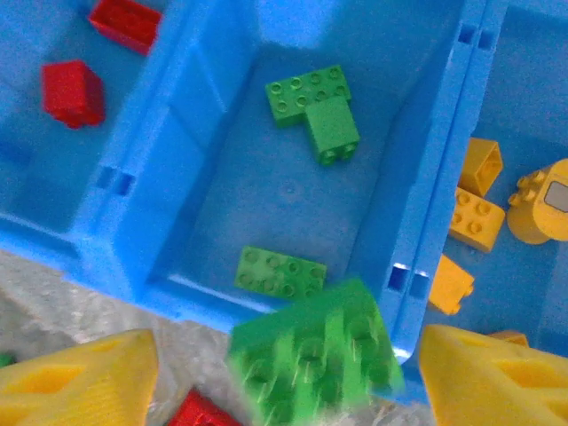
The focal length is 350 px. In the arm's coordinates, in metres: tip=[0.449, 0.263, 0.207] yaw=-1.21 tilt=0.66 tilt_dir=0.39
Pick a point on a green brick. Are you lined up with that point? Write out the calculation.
Green brick: pixel (267, 272)
Spot straight below the gripper: (289, 344)
Error right in the picture ≈ -0.018 m
Error up in the picture ≈ 0.027 m
Picture right, in the arm's axes = (cos(yaw), sin(yaw)) = (cos(-1.21), sin(-1.21)) = (0.353, -0.936)
Picture up, in the arm's axes = (-sin(yaw), cos(yaw)) = (0.936, 0.353)
Move = error right × picture right + error up × picture up = -0.018 × (0.353, -0.936) + 0.027 × (0.936, 0.353) = (0.019, 0.026) m
Goal = tip + move = (0.449, 0.263) + (0.019, 0.026) = (0.468, 0.289) m
Length of the move = √(0.019² + 0.026²) = 0.032 m
Lined up (within 0.02 m)? 0.032 ≥ 0.02, so no
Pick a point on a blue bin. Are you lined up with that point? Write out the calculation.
Blue bin: pixel (516, 88)
Spot straight below the gripper: (289, 344)
Error right in the picture ≈ 0.154 m
Error up in the picture ≈ 0.144 m
Picture right, in the arm's axes = (cos(yaw), sin(yaw)) = (cos(-1.21), sin(-1.21)) = (0.353, -0.936)
Picture up, in the arm's axes = (-sin(yaw), cos(yaw)) = (0.936, 0.353)
Move = error right × picture right + error up × picture up = 0.154 × (0.353, -0.936) + 0.144 × (0.936, 0.353) = (0.189, -0.093) m
Goal = tip + move = (0.449, 0.263) + (0.189, -0.093) = (0.638, 0.170) m
Length of the move = √(0.189² + (-0.093)²) = 0.211 m
Lined up (within 0.02 m)? 0.211 ≥ 0.02, so no
